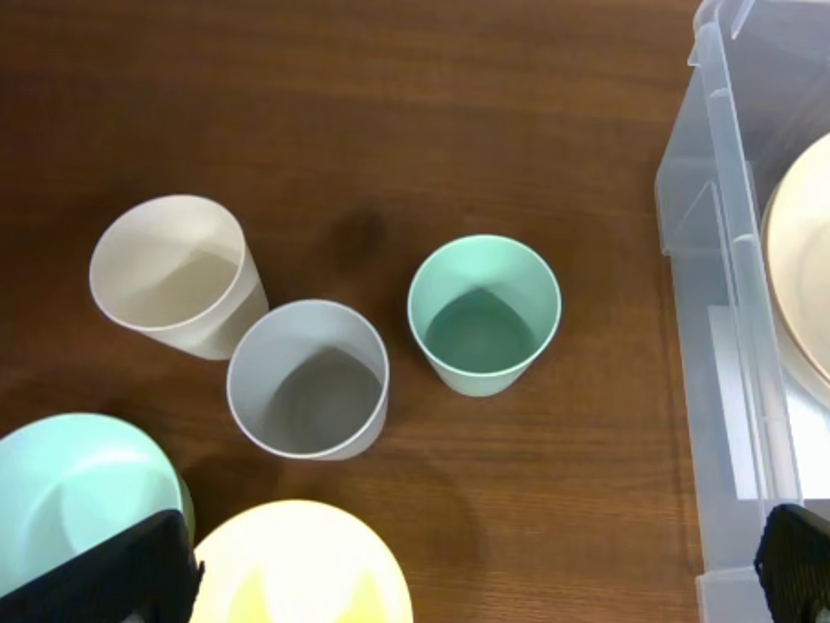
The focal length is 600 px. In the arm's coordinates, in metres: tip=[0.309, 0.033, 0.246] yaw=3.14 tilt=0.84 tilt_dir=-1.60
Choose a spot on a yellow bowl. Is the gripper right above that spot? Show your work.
Yellow bowl: pixel (302, 594)
Spot straight below the gripper: (466, 562)
Offset right in the image ≈ -0.089 m
Offset up in the image ≈ -0.018 m
Image right, in the arm's axes = (cos(yaw), sin(yaw)) = (cos(3.14), sin(3.14)) = (-1.000, 0.002)
Image up, in the arm's axes = (-sin(yaw), cos(yaw)) = (-0.002, -1.000)
Move = offset right × image right + offset up × image up = -0.089 × (-1.000, 0.002) + (-0.018) × (-0.002, -1.000) = (0.089, 0.018) m
Target = tip + move = (0.309, 0.033) + (0.089, 0.018) = (0.398, 0.051) m
Length of the move = √(0.089² + 0.018²) = 0.091 m
Lined up (within 0.02 m)? 0.091 ≥ 0.02, so no
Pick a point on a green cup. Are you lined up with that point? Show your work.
Green cup: pixel (485, 291)
Spot straight below the gripper: (466, 562)
Offset right in the image ≈ 0.008 m
Offset up in the image ≈ 0.154 m
Image right, in the arm's axes = (cos(yaw), sin(yaw)) = (cos(3.14), sin(3.14)) = (-1.000, 0.002)
Image up, in the arm's axes = (-sin(yaw), cos(yaw)) = (-0.002, -1.000)
Move = offset right × image right + offset up × image up = 0.008 × (-1.000, 0.002) + 0.154 × (-0.002, -1.000) = (-0.008, -0.154) m
Target = tip + move = (0.309, 0.033) + (-0.008, -0.154) = (0.301, -0.121) m
Length of the move = √((-0.008)² + (-0.154)²) = 0.154 m
Lined up (within 0.02 m)? 0.154 ≥ 0.02, so no
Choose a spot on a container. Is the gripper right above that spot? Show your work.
Container: pixel (805, 66)
Spot straight below the gripper: (466, 562)
Offset right in the image ≈ 0.195 m
Offset up in the image ≈ 0.274 m
Image right, in the arm's axes = (cos(yaw), sin(yaw)) = (cos(3.14), sin(3.14)) = (-1.000, 0.002)
Image up, in the arm's axes = (-sin(yaw), cos(yaw)) = (-0.002, -1.000)
Move = offset right × image right + offset up × image up = 0.195 × (-1.000, 0.002) + 0.274 × (-0.002, -1.000) = (-0.196, -0.274) m
Target = tip + move = (0.309, 0.033) + (-0.196, -0.274) = (0.113, -0.241) m
Length of the move = √((-0.196)² + (-0.274)²) = 0.337 m
Lined up (within 0.02 m)? 0.337 ≥ 0.02, so no
